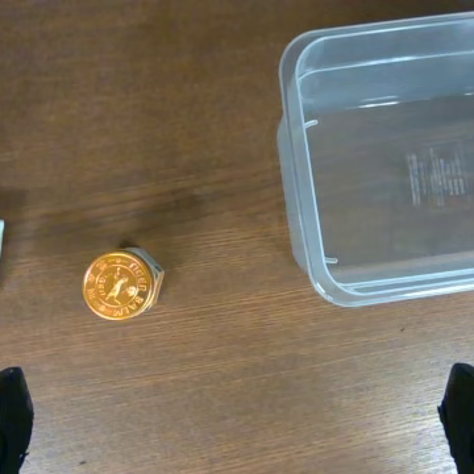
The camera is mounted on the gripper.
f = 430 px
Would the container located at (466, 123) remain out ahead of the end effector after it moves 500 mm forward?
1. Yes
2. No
2. No
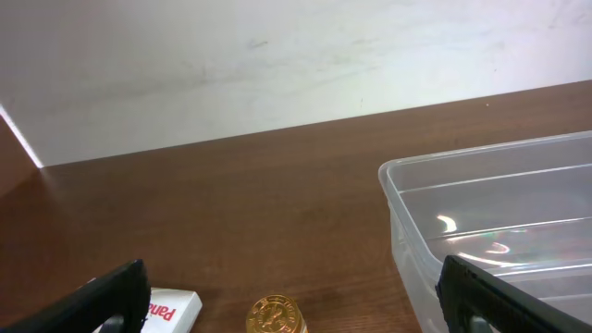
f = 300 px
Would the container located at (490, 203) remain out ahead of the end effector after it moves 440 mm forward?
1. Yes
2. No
2. No
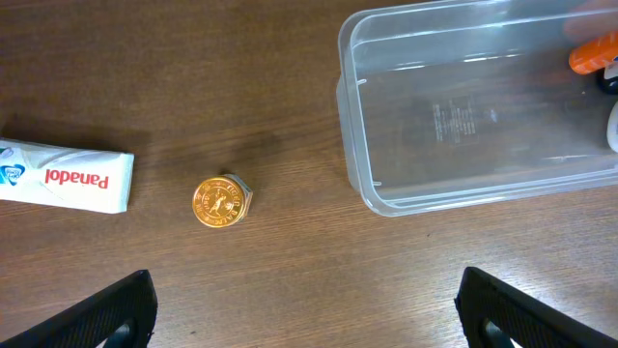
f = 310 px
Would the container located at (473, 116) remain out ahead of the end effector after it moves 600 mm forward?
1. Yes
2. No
2. No
